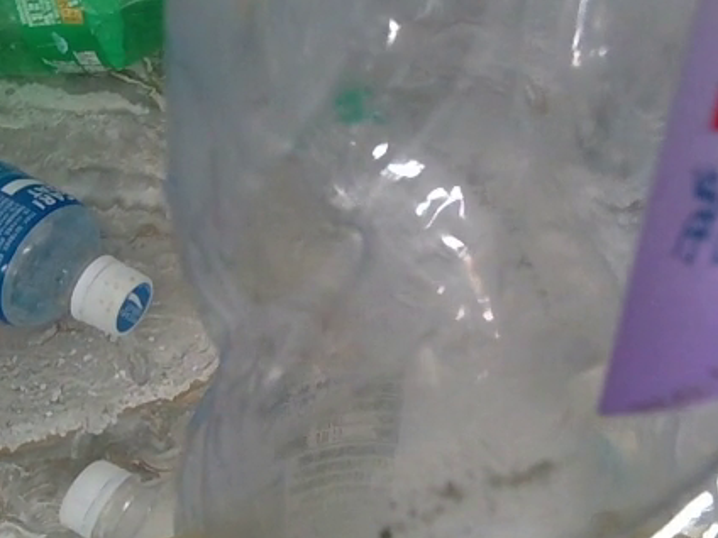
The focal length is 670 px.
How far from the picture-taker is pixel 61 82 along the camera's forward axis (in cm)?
36.6

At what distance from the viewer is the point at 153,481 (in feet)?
1.02

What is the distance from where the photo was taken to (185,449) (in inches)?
12.21

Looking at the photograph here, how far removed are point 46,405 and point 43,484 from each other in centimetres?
3.7

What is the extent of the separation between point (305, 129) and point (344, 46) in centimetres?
3.1

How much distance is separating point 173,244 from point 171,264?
0.01 m

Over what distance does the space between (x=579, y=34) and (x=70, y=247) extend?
0.23m

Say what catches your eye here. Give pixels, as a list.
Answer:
- purple-labelled bottle [483,344]

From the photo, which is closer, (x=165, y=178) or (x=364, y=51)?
(x=364, y=51)

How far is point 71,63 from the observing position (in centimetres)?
33.5

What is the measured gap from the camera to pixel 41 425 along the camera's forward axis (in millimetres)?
321

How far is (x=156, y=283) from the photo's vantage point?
33.6 centimetres

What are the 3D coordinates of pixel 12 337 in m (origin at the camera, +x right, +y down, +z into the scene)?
(-0.168, 0.034, 0.332)

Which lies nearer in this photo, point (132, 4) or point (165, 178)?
point (132, 4)

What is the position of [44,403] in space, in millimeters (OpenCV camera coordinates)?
(-150, 65, 324)

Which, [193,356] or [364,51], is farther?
[193,356]

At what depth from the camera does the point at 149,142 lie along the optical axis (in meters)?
0.35

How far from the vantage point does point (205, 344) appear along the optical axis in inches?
12.91
